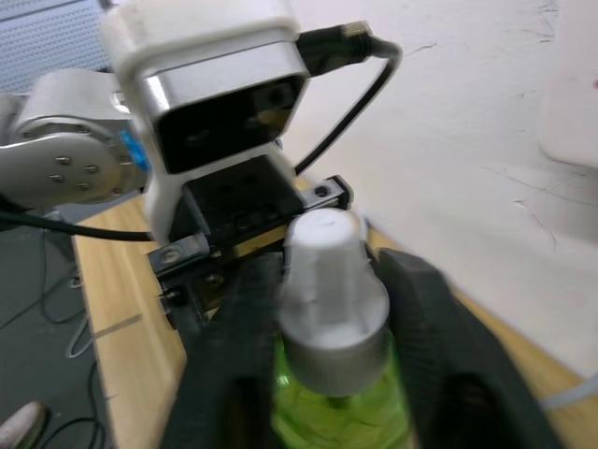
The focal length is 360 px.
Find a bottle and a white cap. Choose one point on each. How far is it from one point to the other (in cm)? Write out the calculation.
Bottle: at (353, 367), depth ≈ 8.3 cm
White cap: at (334, 301), depth ≈ 8.4 cm
Offset across the image ≈ 1.5 cm
Depth offset = 8.4 − 8.3 = 0.1 cm
Total distance = √(offset across the image² + depth offset²) = √(1.5² + 0.1²) = 1.5 cm
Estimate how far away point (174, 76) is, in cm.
8.5
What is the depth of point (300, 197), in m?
0.134
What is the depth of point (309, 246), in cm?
8.2
